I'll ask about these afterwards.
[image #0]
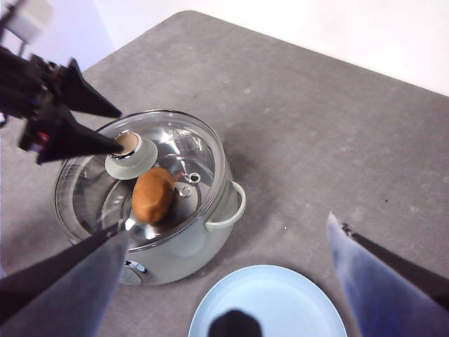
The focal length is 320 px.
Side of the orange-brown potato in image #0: left.
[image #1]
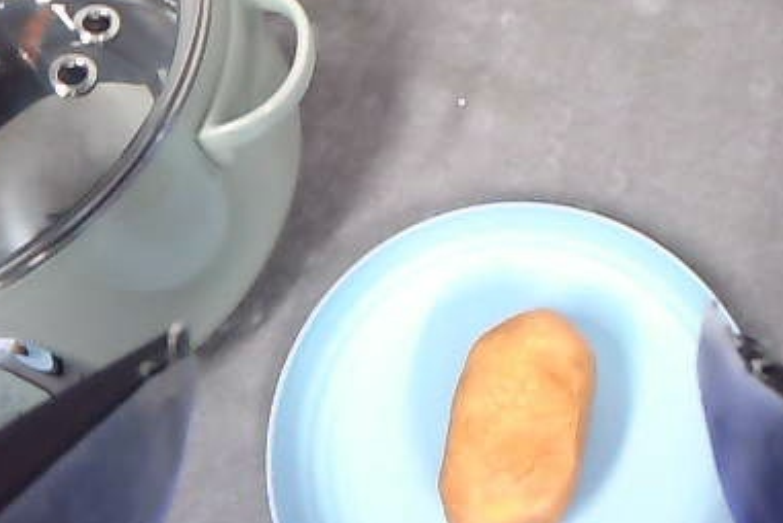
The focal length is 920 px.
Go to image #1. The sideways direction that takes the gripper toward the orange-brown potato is right.
